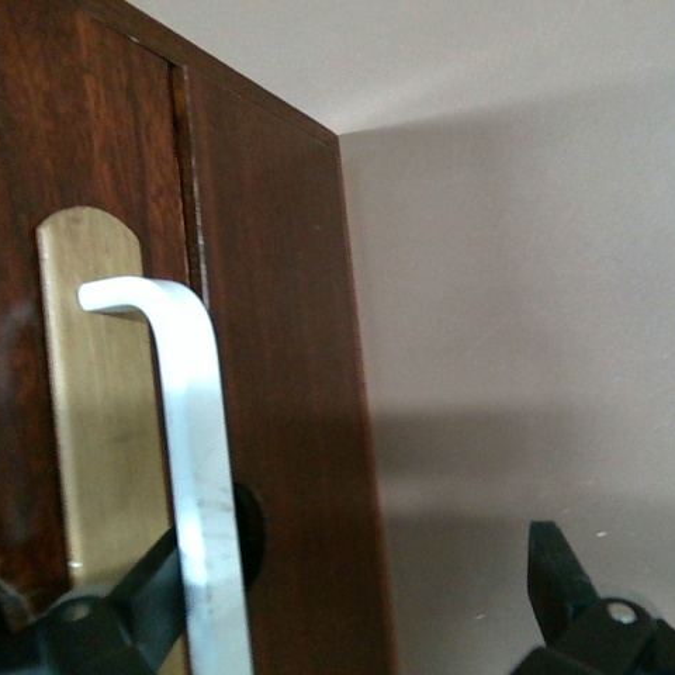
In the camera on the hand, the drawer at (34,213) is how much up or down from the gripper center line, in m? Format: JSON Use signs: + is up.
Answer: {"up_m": 0.10}
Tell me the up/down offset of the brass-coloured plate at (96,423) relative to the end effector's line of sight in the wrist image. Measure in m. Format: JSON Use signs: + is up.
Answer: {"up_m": 0.04}
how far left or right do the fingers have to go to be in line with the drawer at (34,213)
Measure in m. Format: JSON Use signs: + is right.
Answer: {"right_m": -0.08}
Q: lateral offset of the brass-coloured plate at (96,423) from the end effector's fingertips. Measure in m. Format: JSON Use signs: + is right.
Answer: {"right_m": -0.07}
